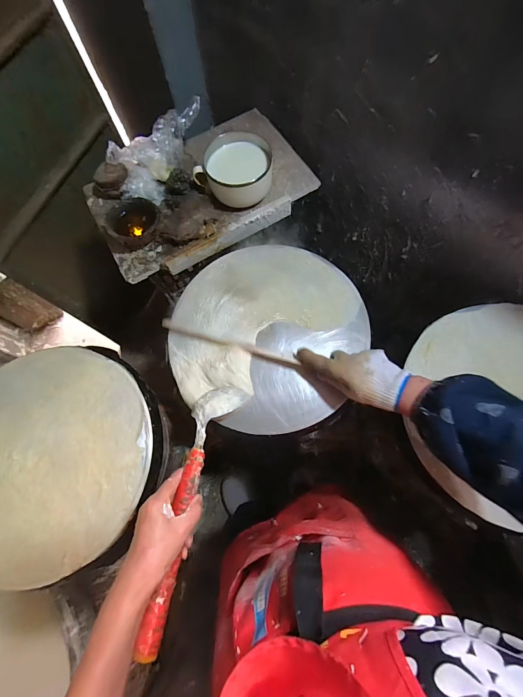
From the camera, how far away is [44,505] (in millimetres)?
497

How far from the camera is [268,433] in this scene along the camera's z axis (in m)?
0.546

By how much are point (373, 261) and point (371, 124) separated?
0.408 meters

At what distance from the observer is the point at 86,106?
944 mm

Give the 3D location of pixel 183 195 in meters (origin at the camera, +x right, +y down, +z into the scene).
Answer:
(-0.181, -0.353, 0.698)

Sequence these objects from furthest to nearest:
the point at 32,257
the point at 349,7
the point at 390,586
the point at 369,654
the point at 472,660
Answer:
the point at 32,257, the point at 349,7, the point at 390,586, the point at 369,654, the point at 472,660

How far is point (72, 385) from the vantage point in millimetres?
571

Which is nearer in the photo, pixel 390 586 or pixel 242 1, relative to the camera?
pixel 390 586

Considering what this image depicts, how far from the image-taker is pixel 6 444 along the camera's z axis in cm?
52.5

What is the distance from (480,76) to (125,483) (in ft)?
2.893

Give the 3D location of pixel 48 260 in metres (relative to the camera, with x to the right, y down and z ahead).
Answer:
(-0.732, -0.302, 1.036)

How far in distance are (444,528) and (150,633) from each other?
124.9 cm

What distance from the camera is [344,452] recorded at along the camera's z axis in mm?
1241

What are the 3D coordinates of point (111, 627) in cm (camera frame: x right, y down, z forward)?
(-14.9, 27.8, 30.0)

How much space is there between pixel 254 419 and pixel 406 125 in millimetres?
661

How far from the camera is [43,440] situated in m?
0.529

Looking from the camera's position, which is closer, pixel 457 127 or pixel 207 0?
pixel 457 127

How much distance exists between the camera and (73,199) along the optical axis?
3.539 feet

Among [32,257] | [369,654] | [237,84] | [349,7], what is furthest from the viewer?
[32,257]

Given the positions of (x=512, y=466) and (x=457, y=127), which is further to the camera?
(x=457, y=127)

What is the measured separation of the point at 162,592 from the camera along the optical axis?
14.21 inches

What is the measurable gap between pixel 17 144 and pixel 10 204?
16.1 centimetres

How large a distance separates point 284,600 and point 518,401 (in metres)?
0.369
